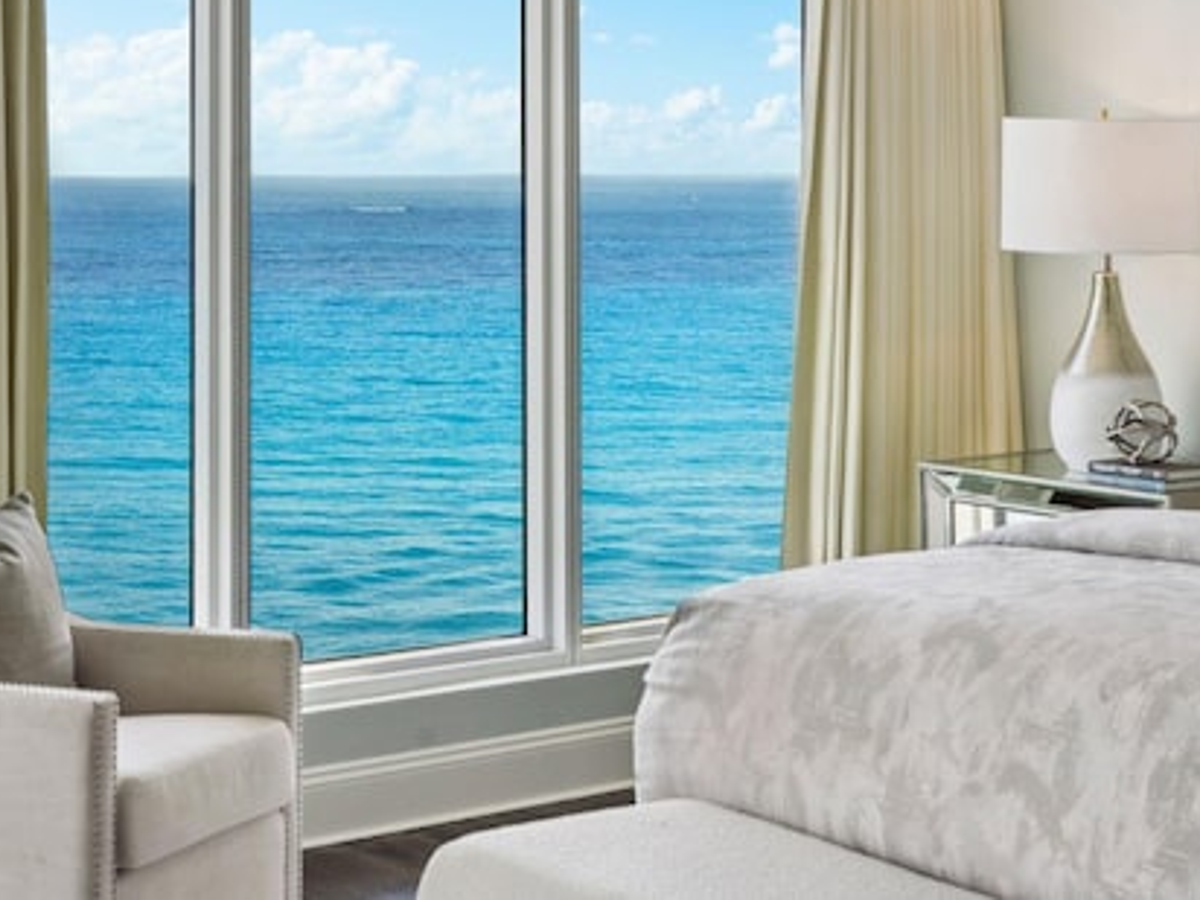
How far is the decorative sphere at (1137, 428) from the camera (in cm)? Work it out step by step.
Edges: (1105, 432), (1178, 432)
Real size: about 16.4 cm
Size in the image = 1178 - 1105 = 73 px
Focal length: about 2210 px
Depth = focal length * real size / size in the image = 2210 * 16.4 / 73 = 496.5 cm
